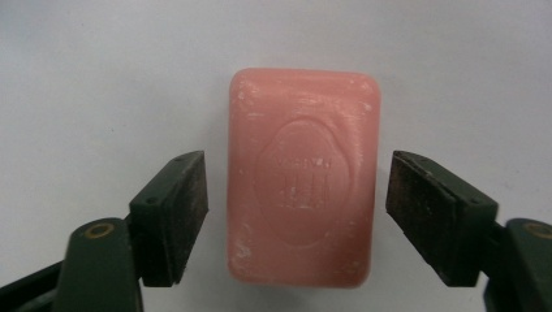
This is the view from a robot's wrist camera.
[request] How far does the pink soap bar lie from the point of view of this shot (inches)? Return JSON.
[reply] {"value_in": 3.6}
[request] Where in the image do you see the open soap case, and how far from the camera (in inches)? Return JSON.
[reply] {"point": null, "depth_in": null}
